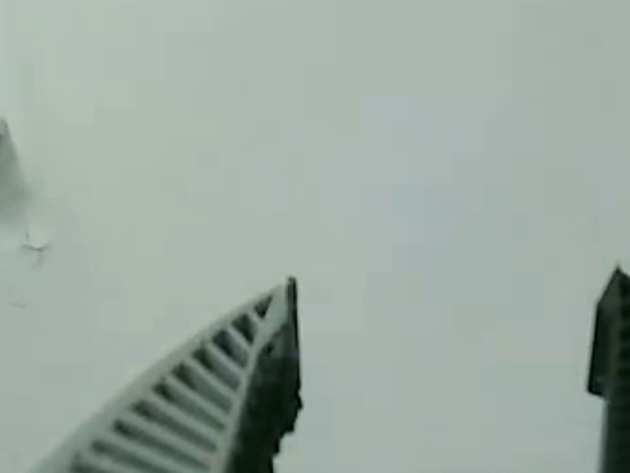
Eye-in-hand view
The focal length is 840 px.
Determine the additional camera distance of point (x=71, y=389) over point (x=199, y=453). Estimated 49.0 cm.
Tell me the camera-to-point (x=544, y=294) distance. Roughly 48.6 cm from the viewpoint.
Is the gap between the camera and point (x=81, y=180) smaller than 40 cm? nope
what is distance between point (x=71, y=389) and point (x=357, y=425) It comes to 19.2 cm.
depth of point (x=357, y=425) It's 53.8 cm away.
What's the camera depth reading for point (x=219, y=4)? Looks like 49.0 cm.
